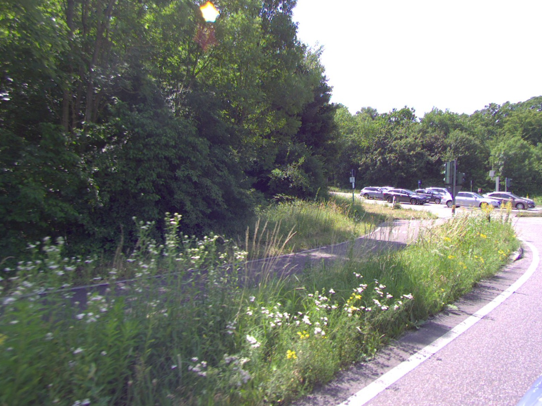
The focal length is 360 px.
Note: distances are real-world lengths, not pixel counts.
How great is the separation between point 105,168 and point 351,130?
217 feet

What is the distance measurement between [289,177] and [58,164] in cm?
1241

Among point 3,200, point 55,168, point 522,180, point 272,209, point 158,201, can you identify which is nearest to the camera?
point 3,200

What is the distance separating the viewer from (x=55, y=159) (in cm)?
732

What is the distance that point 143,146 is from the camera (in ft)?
26.1

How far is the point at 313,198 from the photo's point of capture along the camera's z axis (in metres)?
18.8

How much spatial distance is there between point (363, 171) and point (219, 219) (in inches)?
2272

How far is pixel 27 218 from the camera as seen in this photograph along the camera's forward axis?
6791 millimetres

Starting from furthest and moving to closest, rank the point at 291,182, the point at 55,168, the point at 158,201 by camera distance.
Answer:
the point at 291,182
the point at 158,201
the point at 55,168

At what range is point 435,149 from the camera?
201ft

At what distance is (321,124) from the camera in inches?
915

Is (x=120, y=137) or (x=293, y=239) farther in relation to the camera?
(x=293, y=239)

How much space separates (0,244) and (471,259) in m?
8.73

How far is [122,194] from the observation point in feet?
27.3

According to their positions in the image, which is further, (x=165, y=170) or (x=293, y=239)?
(x=293, y=239)

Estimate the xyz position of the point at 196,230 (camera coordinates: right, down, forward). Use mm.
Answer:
(-2139, 764, 10332)

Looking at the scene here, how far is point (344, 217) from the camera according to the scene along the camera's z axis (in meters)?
17.8

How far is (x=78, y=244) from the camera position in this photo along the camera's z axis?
785 cm

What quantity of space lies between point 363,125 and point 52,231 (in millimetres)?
65956

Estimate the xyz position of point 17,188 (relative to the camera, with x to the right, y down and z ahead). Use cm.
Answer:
(-500, -28, 705)

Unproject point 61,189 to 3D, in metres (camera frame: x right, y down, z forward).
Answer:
(-4.33, -0.26, 7.39)

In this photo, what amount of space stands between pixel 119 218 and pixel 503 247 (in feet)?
27.7
